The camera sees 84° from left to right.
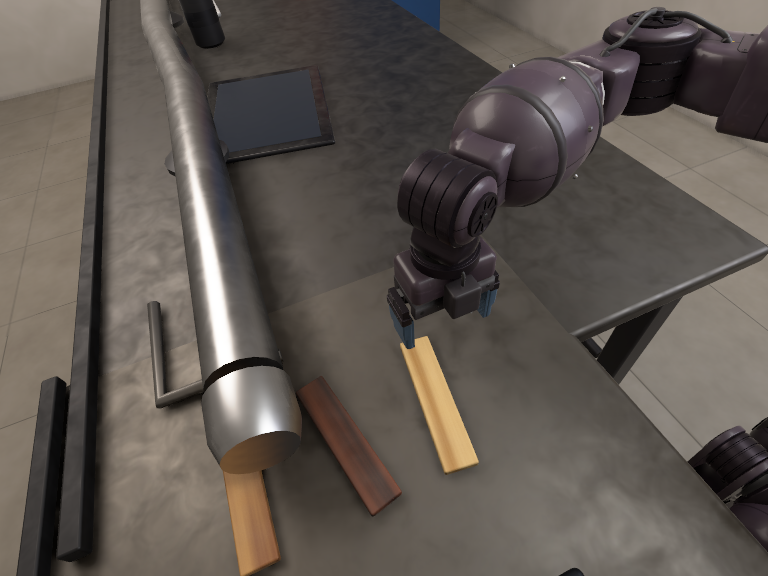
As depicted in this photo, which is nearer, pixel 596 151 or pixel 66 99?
pixel 596 151

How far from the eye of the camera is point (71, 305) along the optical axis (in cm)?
192.5

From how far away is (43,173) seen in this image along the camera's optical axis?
8.800 feet

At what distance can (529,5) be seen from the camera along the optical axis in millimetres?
3355

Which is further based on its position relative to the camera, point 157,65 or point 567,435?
point 157,65

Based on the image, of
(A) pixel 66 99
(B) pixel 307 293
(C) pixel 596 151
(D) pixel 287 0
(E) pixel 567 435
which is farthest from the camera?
(A) pixel 66 99

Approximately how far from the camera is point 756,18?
2038 mm

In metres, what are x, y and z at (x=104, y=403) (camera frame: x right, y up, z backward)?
(-0.463, -0.191, -0.703)

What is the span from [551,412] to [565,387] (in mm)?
50

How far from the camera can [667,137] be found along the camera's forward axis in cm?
238.3

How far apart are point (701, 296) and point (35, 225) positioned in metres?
3.27

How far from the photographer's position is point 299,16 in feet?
6.11

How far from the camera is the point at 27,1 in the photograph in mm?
3131

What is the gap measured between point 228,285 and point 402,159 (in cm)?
61.6

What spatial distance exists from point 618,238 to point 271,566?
0.82 metres

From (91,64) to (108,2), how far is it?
1711 millimetres

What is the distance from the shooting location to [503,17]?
368.3 cm

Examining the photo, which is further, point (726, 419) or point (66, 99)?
point (66, 99)

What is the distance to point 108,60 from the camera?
5.604 feet

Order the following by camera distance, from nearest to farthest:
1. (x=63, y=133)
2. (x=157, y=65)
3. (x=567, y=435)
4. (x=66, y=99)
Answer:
(x=567, y=435), (x=157, y=65), (x=63, y=133), (x=66, y=99)

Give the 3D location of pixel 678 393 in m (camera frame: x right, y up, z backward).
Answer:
(0.994, -0.356, -1.432)

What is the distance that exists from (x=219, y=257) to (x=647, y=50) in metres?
0.64

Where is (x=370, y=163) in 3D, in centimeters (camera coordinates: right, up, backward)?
(-3.5, 32.0, -108.9)
